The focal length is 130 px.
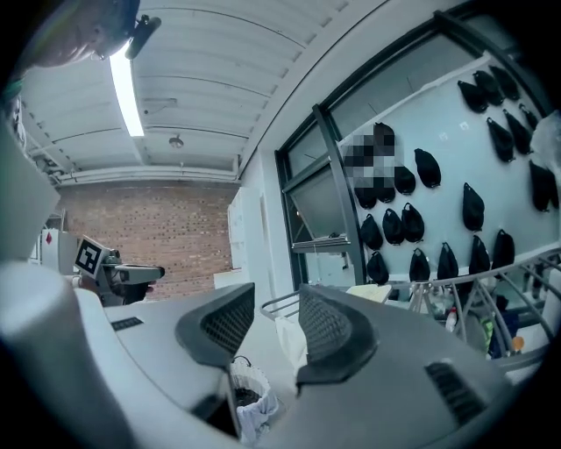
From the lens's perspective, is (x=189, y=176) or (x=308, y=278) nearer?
(x=308, y=278)

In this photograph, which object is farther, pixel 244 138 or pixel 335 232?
pixel 244 138

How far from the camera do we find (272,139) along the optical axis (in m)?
1.783

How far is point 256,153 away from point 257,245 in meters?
1.506

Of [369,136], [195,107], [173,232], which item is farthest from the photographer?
[173,232]

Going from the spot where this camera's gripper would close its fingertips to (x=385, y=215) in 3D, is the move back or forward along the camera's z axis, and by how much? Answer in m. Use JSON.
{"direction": "forward", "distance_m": 0.730}

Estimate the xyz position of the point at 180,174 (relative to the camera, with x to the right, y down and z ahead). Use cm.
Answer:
(-173.6, -81.1, 198.0)

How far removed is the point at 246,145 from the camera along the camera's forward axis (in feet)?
6.997

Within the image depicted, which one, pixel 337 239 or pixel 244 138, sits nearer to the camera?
pixel 337 239

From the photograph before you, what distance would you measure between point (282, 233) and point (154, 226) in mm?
2243

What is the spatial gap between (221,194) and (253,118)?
156.8cm

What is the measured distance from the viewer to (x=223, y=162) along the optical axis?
2516 mm

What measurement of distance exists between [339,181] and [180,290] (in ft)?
9.326

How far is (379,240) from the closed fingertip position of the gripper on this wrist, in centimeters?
108.9

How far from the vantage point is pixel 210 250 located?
7.491 feet

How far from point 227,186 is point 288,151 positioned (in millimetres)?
1485

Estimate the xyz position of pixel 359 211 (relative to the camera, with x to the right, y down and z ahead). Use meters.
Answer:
(0.685, -0.067, 1.012)

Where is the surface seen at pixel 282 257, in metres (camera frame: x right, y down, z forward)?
(0.059, 0.488, 1.686)

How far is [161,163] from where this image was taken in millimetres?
1978

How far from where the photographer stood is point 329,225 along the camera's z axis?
5.073 feet

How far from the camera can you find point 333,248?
1186 mm

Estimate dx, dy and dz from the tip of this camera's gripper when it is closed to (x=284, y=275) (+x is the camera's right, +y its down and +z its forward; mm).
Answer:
(89, 671, 1534)

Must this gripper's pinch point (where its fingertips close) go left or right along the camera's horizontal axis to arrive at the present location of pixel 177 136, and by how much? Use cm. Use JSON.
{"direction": "left", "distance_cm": 129.1}

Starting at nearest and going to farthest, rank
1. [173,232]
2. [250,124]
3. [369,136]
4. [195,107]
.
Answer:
[369,136] → [195,107] → [250,124] → [173,232]

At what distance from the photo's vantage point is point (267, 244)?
5.524 ft

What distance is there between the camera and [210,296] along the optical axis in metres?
0.071

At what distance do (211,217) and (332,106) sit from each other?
259.0cm
